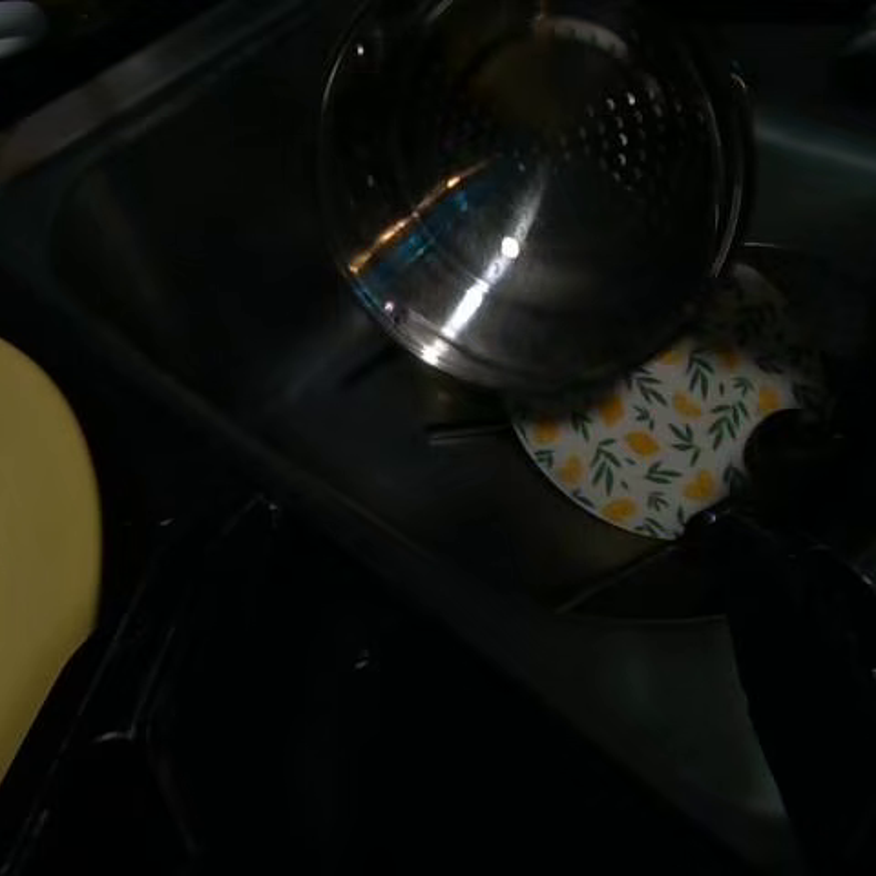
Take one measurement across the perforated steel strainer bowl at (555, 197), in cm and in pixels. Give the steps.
True span: about 16.2 cm
Endpoints: (322, 197), (741, 197)
Apparent span = 741 - 322 = 419 px
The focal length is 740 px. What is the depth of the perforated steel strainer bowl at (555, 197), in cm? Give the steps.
Depth = focal length * true span / apparent span = 740 * 16.2 / 419 = 28.6 cm
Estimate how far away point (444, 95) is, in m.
0.297
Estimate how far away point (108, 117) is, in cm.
33.7
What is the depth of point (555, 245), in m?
0.304
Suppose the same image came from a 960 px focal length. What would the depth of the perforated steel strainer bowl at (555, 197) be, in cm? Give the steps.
Depth = focal length * true span / apparent span = 960 * 16.2 / 419 = 37.1 cm
